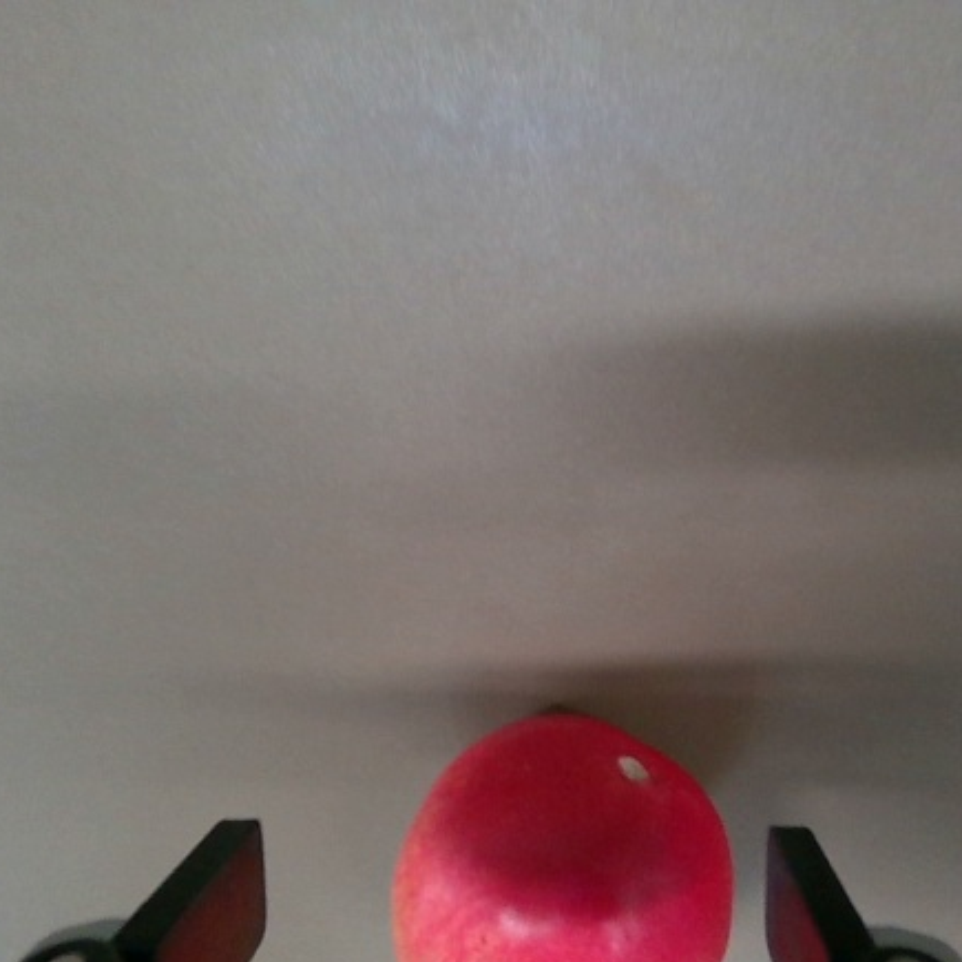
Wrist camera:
the red pomegranate-like fruit at x=562, y=907 distance from lens (inches): 7
